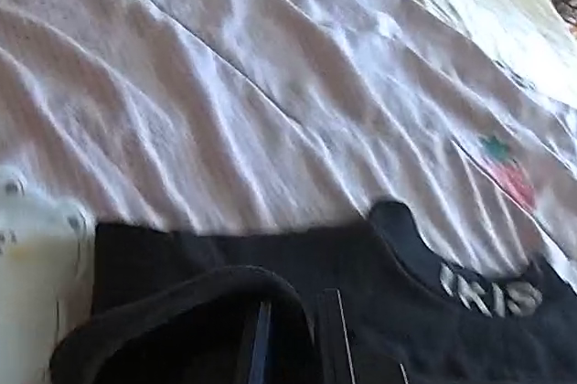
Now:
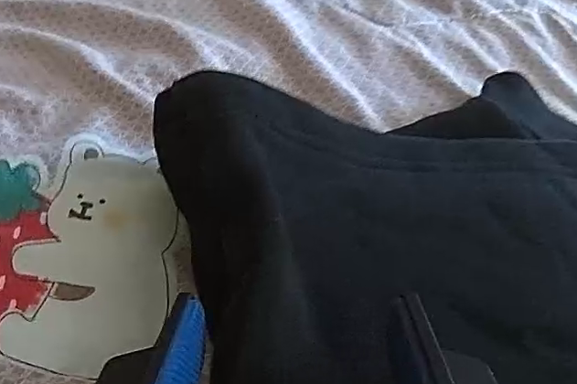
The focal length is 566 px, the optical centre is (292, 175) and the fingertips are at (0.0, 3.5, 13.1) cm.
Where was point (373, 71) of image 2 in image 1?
[275, 166]
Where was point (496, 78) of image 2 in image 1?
[383, 203]
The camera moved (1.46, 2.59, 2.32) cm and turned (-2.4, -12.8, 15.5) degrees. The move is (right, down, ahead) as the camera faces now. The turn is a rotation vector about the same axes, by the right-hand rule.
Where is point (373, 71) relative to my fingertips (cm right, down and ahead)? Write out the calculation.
Match in image 1: (275, 166)
Lens distortion: small
Corrected for the turn = (275, 166) rotated by (2.4, 12.8, -15.5) degrees = (396, 130)
Parallax in y = 130 − 71 = 59 px
Pixels from centre = 130 − 175 = -45 px
Depth = (focal length × move down − pixels from centre × move ahead) / parallax = (566 × 2.59 − (-45) × 2.32) / 59 = (1465.94 − (-104.4)) / 59 = 1570.34 / 59 = 26.6 cm
Right of the camera = (x − centre x) × depth / focal length = (373 − 292) × 26.6 / 566 = 3.8 cm
Down from the camera = (y − centre y) × depth / focal length = (71 − 175) × 26.6 / 566 = -4.9 cm
From the fingertips = (right, down, depth) − fingertips = (3.8, -4.9, 26.6) − (0.0, 3.5, 13.1) = (3.8, -8.4, 13.5) cm
Would the fingertips close on that exact spot? no
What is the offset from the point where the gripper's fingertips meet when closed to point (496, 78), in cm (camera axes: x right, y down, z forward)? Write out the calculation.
Match in image 1: (383, 203)
Lens distortion: too large to triangulate
Depth by eye ≈ 24.7 cm
Right of the camera ≈ 9.4 cm
Down from the camera ≈ -4.5 cm
From the fingertips = (right, down, depth) − fingertips = (9.4, -4.5, 24.7) − (0.0, 3.5, 13.1) = (9.4, -8.0, 11.6) cm
Would the fingertips close on that exact spot? no
